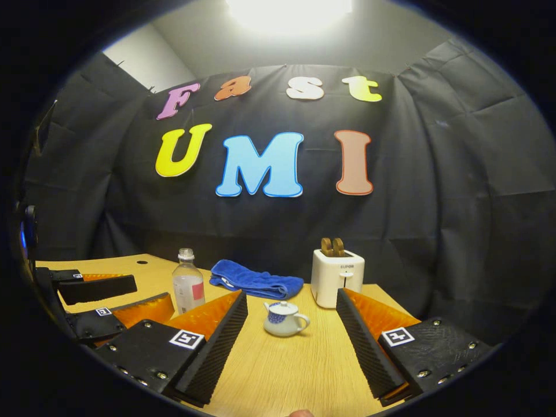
camera range to the surface at <285, 202>: 27.1 in
depth to the surface at <223, 300>: 4.7 in
measured depth of the surface at <348, 99>: 28.5 in
farther of the surface at <381, 197> and the surface at <312, 299>: The surface at <381, 197>
the surface at <291, 75> z-depth: 31.5 in
range to the surface at <280, 341>: 10.6 in
the surface at <291, 75> → the surface at <285, 202> length: 33.8 in
